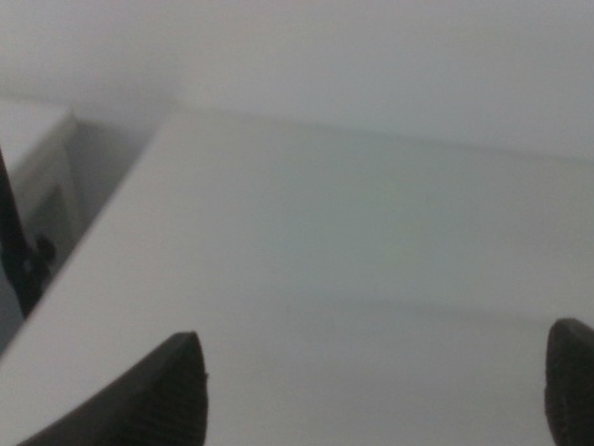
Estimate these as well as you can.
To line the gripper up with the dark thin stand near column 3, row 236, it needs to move 28.8 centimetres left.
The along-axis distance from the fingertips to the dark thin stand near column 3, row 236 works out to 31.3 centimetres.
